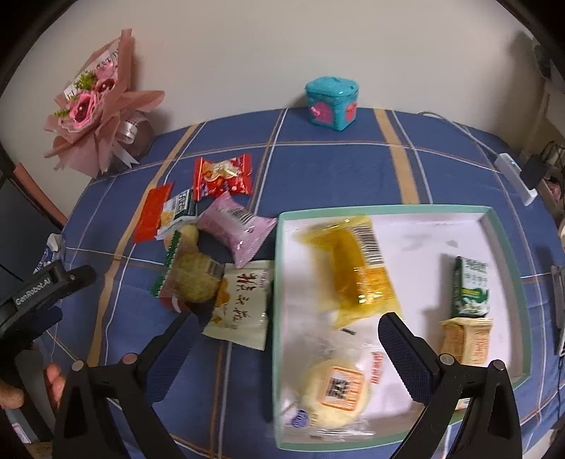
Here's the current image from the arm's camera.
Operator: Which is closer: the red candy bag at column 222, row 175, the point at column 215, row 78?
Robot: Should be the red candy bag at column 222, row 175.
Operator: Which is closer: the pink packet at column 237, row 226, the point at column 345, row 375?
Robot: Should be the point at column 345, row 375.
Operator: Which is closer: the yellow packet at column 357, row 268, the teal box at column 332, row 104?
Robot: Should be the yellow packet.
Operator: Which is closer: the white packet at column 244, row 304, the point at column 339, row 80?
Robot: Should be the white packet at column 244, row 304.
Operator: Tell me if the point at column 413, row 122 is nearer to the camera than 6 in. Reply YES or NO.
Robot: NO
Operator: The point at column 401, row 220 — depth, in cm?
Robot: The point at column 401, row 220 sits about 23 cm away.
